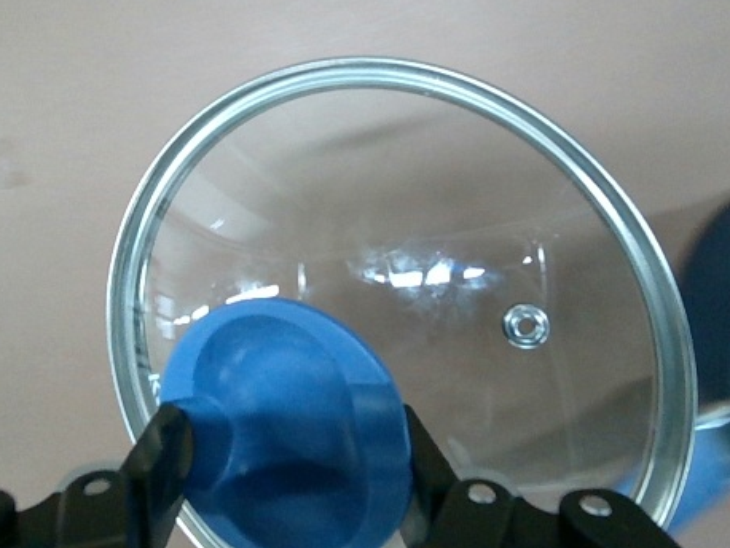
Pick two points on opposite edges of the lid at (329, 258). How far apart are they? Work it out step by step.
Real span ≈ 17.0 cm
Edges: (124, 222), (684, 321)
Span in pixels = sqrt((684 - 124)^2 + (321 - 222)^2) = 569 px
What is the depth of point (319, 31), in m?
0.330
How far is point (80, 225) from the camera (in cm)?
36.1
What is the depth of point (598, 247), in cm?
32.0
